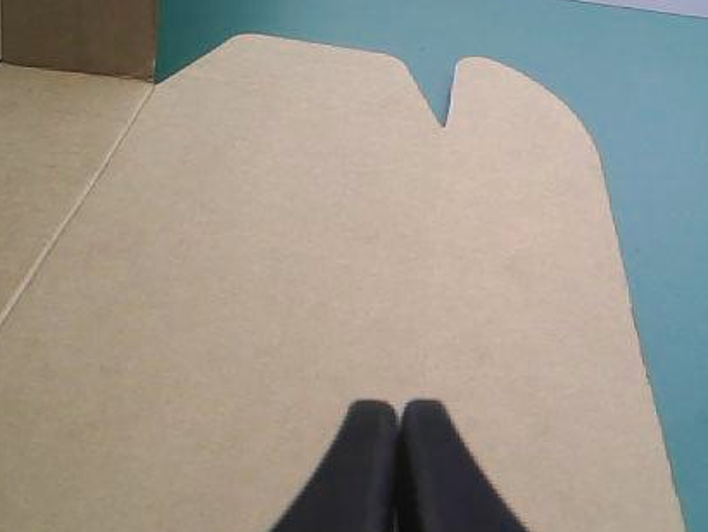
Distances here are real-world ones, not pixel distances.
Input: How far is pixel 270,2 located from pixel 113,182?
Output: About 25.4 cm.
Input: How far does pixel 456,126 lie from the point of view of this shot?
Output: About 53.5 cm.
Input: Now determine: pixel 349,54 or pixel 703,505, which is farther from the camera?
Output: Pixel 349,54.
